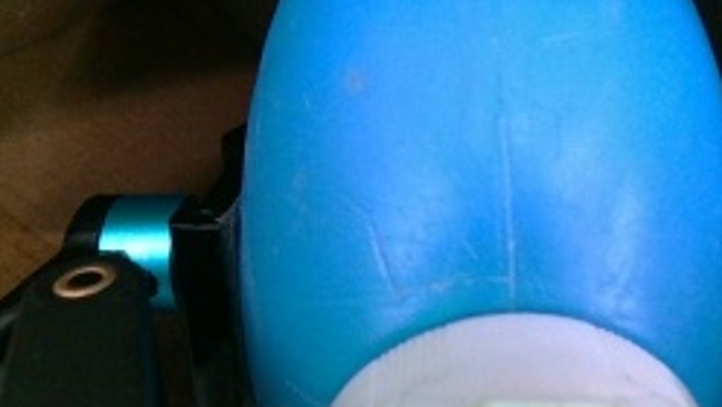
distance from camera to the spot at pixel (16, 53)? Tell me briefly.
Its depth is about 11.7 cm.
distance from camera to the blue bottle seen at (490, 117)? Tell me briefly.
Its depth is about 6.5 cm.
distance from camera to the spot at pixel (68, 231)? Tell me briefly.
Its depth is about 8.5 cm.
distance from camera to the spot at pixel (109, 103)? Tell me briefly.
Its depth is about 12.9 cm.
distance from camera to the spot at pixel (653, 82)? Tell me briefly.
Its depth is about 6.7 cm.
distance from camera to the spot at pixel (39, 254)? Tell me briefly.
Its depth is about 8.8 cm.
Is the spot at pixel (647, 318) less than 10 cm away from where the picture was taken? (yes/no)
yes
